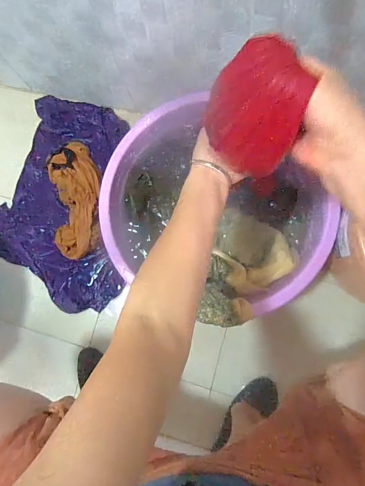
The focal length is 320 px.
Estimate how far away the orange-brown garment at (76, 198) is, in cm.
76.9
